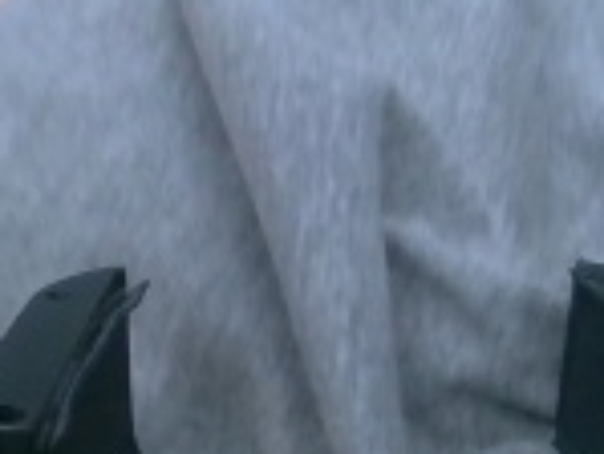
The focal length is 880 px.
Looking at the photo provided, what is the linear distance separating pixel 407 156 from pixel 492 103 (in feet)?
0.07

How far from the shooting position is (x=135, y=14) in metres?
0.15

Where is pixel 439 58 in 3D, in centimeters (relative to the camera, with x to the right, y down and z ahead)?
(2.0, -2.5, 13.5)

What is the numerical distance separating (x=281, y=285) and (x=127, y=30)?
0.215 feet

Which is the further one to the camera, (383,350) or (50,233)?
(50,233)

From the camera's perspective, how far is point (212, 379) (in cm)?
10.4

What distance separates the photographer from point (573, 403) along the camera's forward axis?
9.7 cm

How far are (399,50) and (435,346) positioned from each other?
0.05 m

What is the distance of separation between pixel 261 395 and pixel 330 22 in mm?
60

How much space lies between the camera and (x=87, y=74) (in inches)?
5.42

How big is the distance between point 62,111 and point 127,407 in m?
0.06

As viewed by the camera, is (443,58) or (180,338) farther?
(443,58)

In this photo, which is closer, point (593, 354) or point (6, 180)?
point (593, 354)

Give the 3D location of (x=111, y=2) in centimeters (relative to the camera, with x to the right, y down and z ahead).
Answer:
(-3.3, -3.8, 15.1)

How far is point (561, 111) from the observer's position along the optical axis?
0.13 m

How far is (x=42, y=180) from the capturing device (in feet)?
0.41

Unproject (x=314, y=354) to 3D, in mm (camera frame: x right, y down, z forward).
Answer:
(1, 14, 94)

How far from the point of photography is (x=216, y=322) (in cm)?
10.7

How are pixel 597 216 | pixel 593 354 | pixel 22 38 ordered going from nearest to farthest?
1. pixel 593 354
2. pixel 597 216
3. pixel 22 38

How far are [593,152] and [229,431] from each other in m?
0.06

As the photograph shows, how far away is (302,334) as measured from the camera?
0.10 meters

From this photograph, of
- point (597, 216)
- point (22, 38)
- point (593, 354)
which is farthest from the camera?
point (22, 38)

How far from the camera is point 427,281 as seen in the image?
108mm
